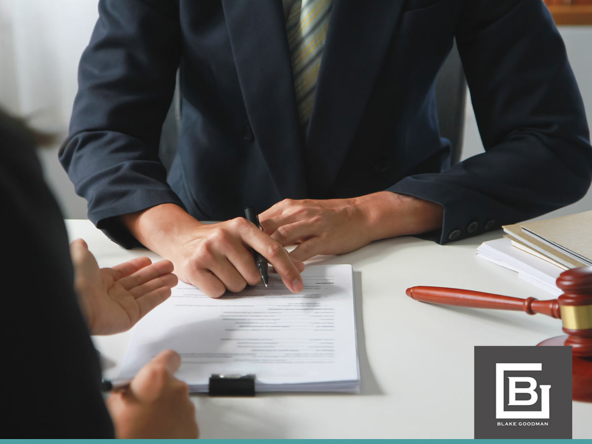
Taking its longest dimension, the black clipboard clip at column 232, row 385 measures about 3.9 centimetres.
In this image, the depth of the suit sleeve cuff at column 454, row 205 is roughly 98.8 centimetres.
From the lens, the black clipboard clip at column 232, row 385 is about 71.2 centimetres away.
